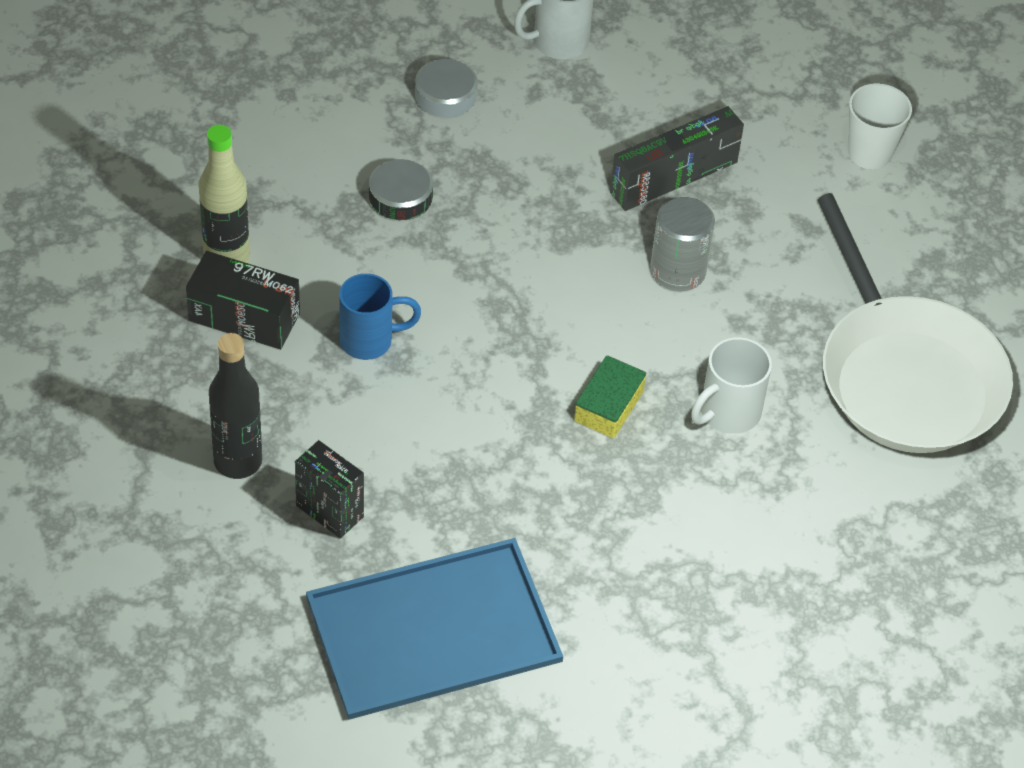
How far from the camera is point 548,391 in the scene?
3.302m

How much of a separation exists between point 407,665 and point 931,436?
738 mm

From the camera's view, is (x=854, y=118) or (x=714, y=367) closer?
(x=714, y=367)

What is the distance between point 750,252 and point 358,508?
0.673 meters

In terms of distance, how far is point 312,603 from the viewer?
3.080 m

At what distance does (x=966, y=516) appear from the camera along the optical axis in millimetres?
3216

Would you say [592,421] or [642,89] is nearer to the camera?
[592,421]

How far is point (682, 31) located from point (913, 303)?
0.585 m

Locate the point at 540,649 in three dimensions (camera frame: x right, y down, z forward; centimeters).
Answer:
(3.3, 31.1, 306.8)

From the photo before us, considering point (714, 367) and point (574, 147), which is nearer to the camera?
point (714, 367)

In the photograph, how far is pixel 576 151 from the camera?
11.650 feet

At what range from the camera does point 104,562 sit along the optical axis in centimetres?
311.6

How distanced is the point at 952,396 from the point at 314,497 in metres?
0.828

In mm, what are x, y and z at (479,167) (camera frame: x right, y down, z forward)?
(-44, -292, 3525)

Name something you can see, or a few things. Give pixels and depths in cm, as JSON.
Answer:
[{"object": "cup", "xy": [876, 124], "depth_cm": 357.1}, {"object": "bottle", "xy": [235, 413], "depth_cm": 309.1}]

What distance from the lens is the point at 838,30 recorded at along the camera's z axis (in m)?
3.715

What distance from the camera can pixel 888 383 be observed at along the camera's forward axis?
10.926 ft

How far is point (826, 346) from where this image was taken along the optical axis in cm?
330.9
